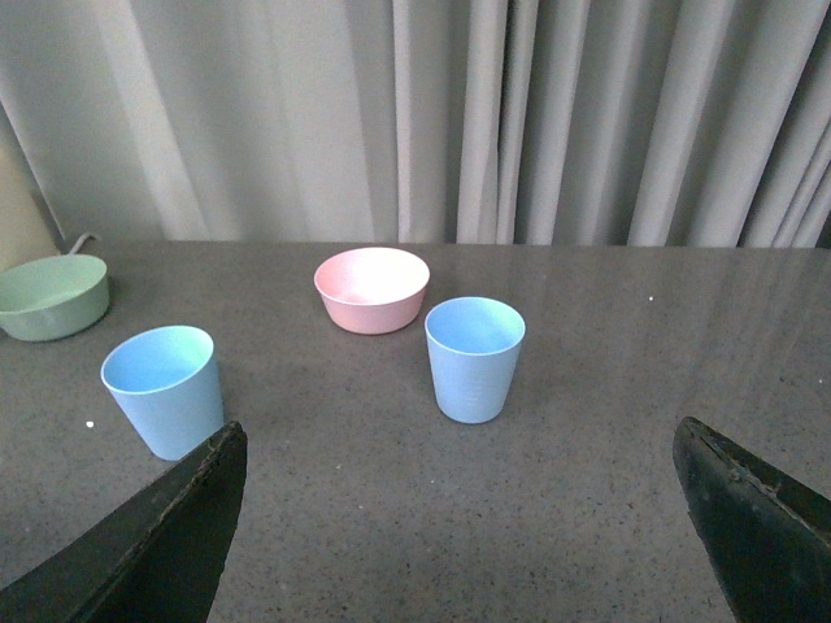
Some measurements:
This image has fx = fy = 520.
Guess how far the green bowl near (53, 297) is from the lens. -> 585 millimetres
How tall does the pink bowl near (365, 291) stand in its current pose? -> 43 millimetres
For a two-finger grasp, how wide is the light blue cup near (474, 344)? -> 64 millimetres
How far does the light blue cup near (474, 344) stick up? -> 81 millimetres
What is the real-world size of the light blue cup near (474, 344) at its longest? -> 102 millimetres
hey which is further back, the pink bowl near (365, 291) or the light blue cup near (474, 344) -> The pink bowl
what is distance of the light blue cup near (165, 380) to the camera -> 409 millimetres
